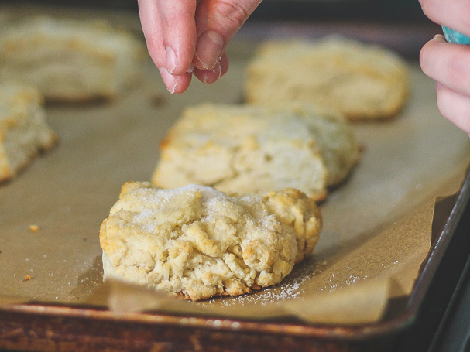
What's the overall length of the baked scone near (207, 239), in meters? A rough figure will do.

approximately 0.09 meters

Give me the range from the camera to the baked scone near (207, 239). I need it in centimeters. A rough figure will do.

approximately 52 centimeters

